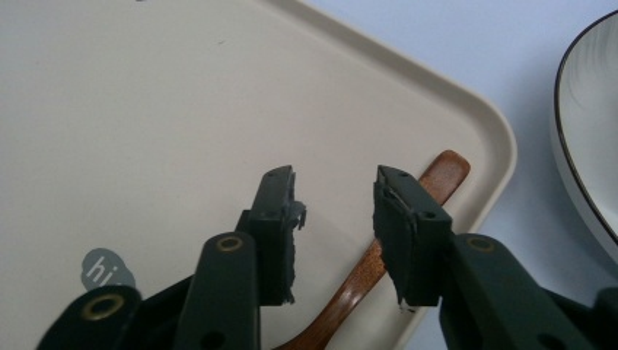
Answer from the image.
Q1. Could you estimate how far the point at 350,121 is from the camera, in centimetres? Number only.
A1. 17.3

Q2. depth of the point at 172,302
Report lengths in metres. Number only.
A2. 0.062

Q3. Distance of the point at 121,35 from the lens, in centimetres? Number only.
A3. 21.0

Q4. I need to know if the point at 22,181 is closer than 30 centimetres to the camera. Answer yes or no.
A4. Yes.

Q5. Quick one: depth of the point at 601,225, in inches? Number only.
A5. 4.5

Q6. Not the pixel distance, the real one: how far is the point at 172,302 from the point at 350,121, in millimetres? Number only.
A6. 132

